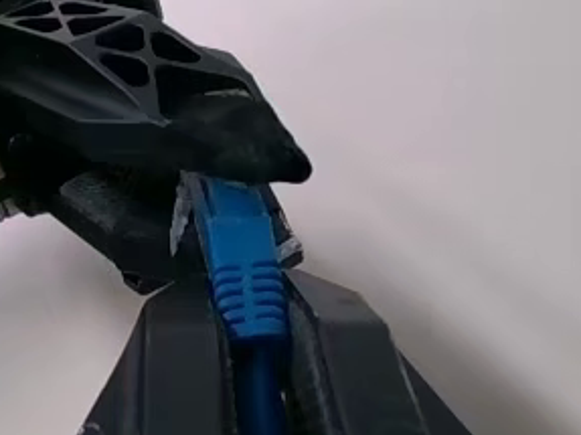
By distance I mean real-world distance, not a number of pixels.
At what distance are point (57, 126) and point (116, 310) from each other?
16.4cm

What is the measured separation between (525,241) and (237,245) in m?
0.149

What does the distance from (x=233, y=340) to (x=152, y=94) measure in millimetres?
41

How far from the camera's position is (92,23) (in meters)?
0.129

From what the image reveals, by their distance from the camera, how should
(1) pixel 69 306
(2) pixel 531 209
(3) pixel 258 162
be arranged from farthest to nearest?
(1) pixel 69 306, (2) pixel 531 209, (3) pixel 258 162

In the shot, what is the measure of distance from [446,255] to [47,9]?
0.135 m

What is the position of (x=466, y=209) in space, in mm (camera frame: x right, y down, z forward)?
(50, -2, 241)

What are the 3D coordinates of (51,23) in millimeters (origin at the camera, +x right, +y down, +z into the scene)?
(-41, -34, 134)

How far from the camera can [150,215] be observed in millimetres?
135

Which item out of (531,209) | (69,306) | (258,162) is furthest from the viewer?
(69,306)

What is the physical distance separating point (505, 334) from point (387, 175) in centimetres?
7.5

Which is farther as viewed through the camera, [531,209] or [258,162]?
[531,209]

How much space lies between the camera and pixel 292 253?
0.108 m

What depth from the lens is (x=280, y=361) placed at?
0.272ft

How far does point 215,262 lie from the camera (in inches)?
3.53

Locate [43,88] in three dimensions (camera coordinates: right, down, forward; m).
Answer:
(-0.041, -0.022, 0.129)

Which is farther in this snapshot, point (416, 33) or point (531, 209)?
point (416, 33)

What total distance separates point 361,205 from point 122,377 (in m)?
0.195

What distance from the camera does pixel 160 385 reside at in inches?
2.72

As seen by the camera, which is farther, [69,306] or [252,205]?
[69,306]

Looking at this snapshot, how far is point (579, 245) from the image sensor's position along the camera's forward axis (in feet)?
0.712

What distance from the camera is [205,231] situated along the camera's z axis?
0.320 ft

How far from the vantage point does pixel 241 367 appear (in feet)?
0.268
